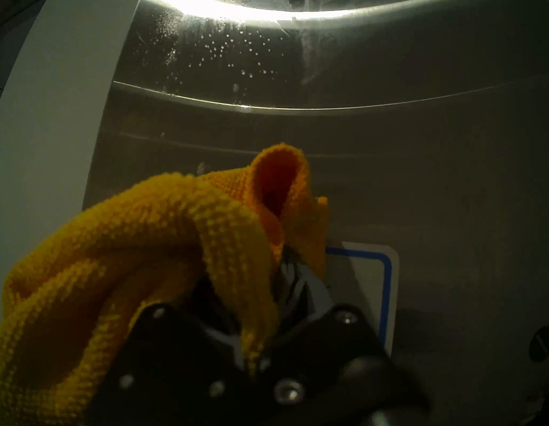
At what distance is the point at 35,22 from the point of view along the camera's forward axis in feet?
0.895

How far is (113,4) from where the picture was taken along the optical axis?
221mm

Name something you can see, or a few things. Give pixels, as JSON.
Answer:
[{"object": "cloth", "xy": [136, 263]}]

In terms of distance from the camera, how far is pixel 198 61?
0.429ft

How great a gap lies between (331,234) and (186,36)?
0.138m

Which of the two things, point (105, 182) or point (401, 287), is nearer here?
point (401, 287)

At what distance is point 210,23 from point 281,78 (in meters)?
0.063

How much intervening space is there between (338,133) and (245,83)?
0.053 meters

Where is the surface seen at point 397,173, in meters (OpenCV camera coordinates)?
(0.050, -0.015, 0.105)

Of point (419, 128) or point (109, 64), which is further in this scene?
point (109, 64)

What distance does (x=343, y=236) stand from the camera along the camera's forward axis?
0.344 ft

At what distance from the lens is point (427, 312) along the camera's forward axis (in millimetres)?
96

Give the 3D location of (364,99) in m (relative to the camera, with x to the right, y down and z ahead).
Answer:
(0.041, -0.050, 0.111)

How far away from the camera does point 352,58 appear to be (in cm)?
11.5

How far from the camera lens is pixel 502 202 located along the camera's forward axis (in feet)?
0.314

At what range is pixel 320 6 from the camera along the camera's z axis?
0.123m

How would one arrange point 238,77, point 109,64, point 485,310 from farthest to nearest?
1. point 109,64
2. point 238,77
3. point 485,310

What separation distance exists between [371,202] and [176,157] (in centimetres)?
9.3
